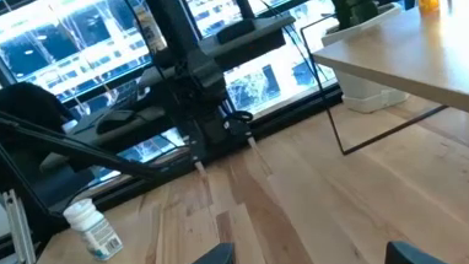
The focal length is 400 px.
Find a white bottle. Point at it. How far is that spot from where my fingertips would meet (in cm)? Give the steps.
Where the fingertips would meet: pixel (319, 258), depth ≈ 10.9 cm
White bottle: pixel (87, 220), depth ≈ 53.4 cm
Ahead = object depth - fingertip depth = 53.4 - 10.9 = 42.5 cm
Right of the fingertips ≈ -27.1 cm
Down from the fingertips ≈ 2.2 cm
Total distance = sqrt(ahead^2 + right^2 + down^2) = sqrt(42.5^2 + (-27.1)^2 + 2.2^2) = 50.5 cm
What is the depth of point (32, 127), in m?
0.69
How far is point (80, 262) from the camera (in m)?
0.59
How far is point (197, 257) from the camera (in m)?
0.47
